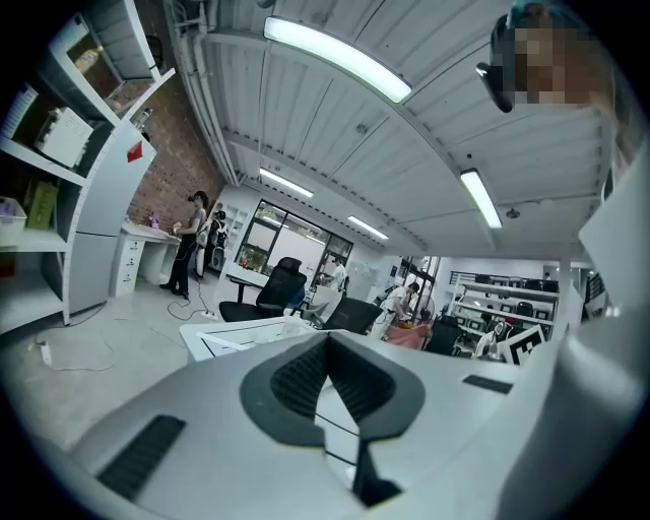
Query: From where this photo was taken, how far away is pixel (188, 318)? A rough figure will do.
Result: 135 centimeters
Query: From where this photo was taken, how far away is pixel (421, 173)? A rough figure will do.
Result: 181 centimeters
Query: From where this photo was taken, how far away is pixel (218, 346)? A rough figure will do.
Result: 34 centimeters
